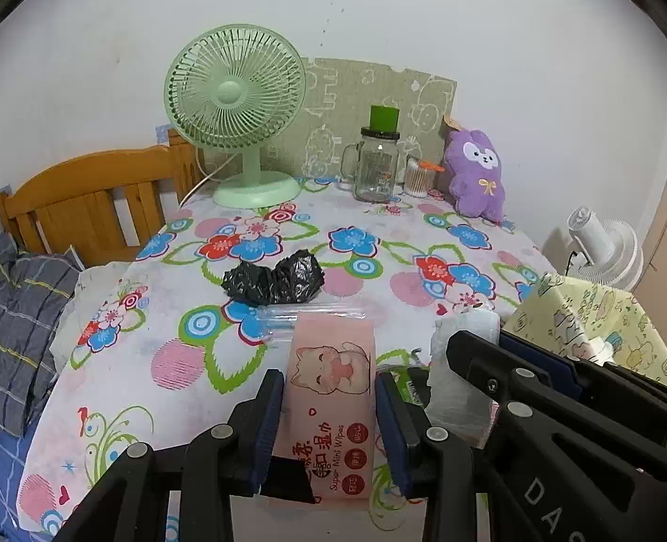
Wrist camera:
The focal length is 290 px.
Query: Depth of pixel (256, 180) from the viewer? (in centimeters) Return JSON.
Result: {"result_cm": 52.7}
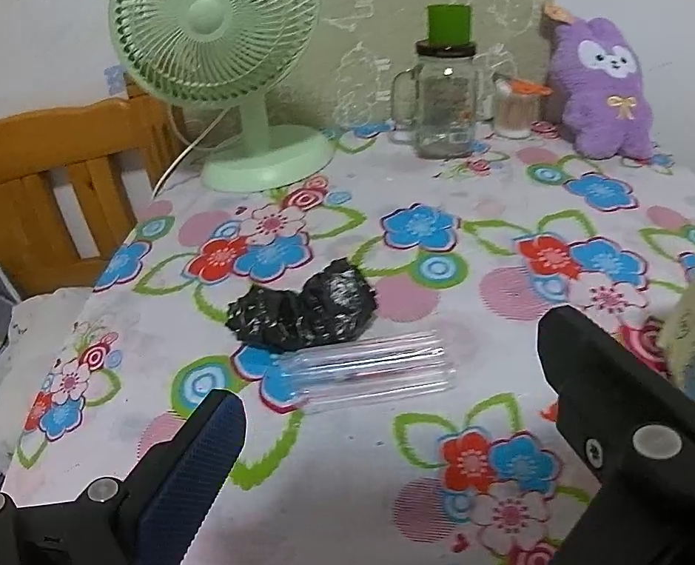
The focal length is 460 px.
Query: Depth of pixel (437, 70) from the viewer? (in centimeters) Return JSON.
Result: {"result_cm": 47.1}
